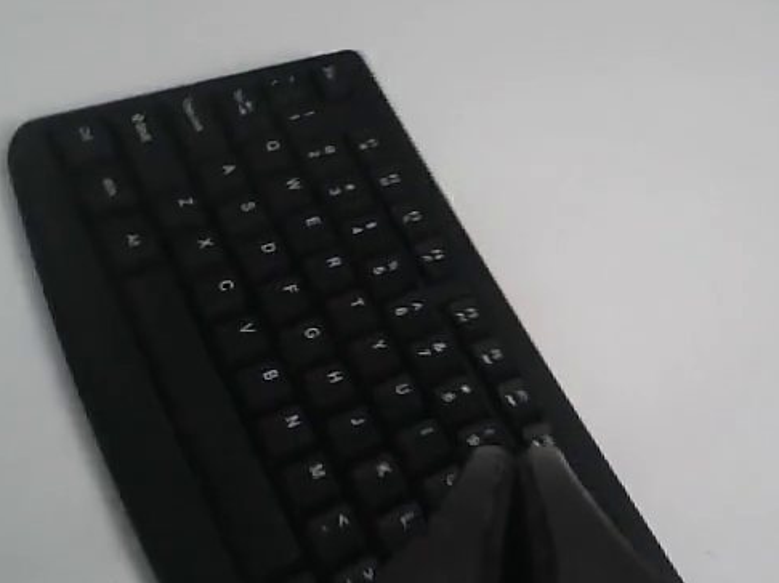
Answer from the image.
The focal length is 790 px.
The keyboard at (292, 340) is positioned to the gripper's left.
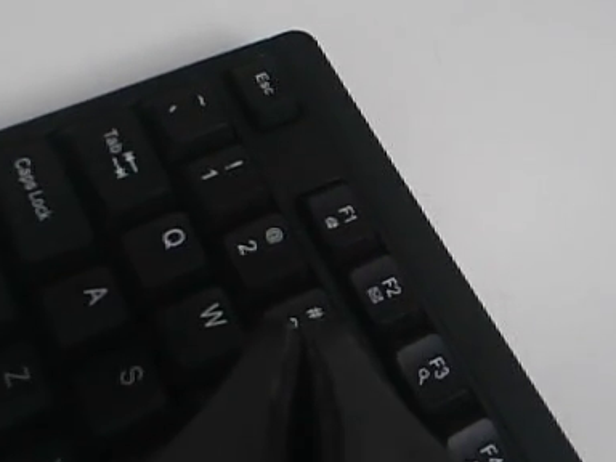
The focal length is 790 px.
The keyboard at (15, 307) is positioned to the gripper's left.
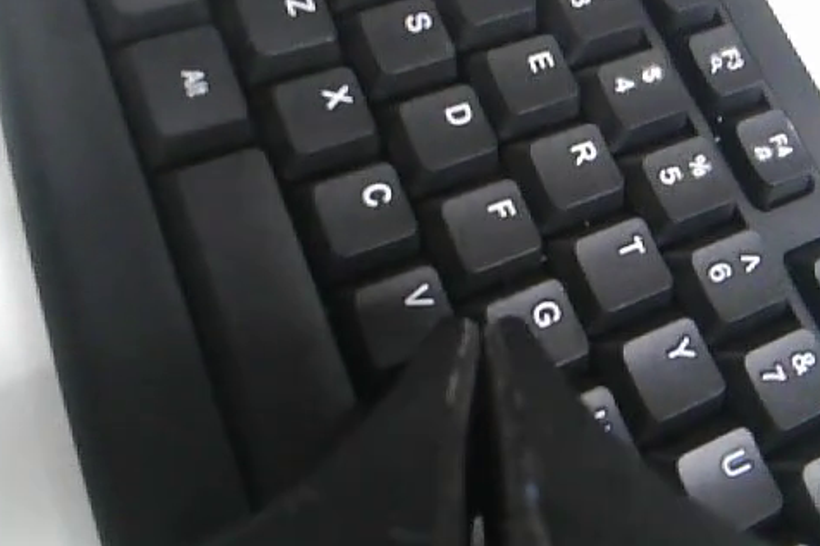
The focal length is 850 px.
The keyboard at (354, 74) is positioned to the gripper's left.
